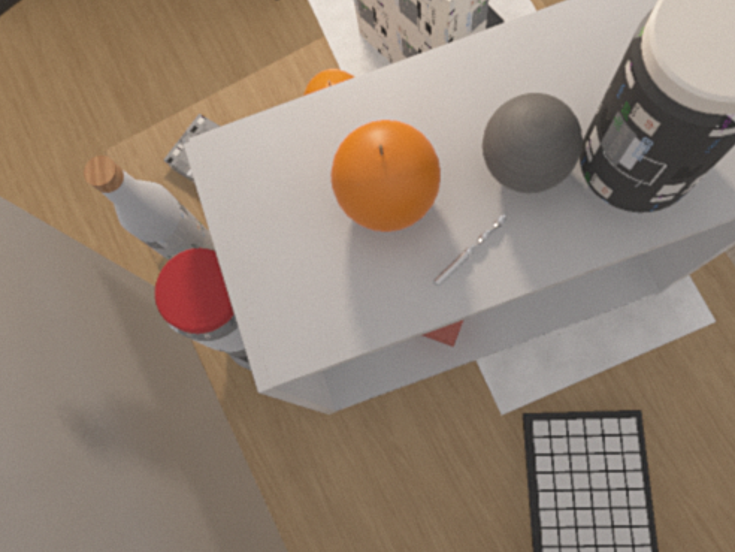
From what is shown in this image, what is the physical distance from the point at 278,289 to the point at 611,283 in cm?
44.3

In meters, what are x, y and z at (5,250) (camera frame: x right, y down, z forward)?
(-0.449, -0.031, 0.783)

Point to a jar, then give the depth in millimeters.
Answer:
(197, 299), 521 millimeters

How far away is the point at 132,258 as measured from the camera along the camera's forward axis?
1.765 metres

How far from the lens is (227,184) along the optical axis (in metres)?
0.480

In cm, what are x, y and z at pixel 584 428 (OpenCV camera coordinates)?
(24.1, 16.9, 68.2)

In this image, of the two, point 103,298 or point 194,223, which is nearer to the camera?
point 194,223

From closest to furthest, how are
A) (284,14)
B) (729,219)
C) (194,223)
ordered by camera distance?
1. (729,219)
2. (194,223)
3. (284,14)

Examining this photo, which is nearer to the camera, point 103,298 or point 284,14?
point 103,298

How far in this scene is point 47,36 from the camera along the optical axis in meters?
1.993

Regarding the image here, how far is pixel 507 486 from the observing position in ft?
2.254

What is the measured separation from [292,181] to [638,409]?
0.479m

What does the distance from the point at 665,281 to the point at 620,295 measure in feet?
0.165

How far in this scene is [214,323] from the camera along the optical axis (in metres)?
0.515

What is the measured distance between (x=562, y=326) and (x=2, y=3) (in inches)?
83.18

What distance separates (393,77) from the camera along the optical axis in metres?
0.490

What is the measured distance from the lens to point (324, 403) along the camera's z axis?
65.7 cm

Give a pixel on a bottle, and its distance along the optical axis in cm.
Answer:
[148, 210], 64.0 cm

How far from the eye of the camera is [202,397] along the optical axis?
1.221 m
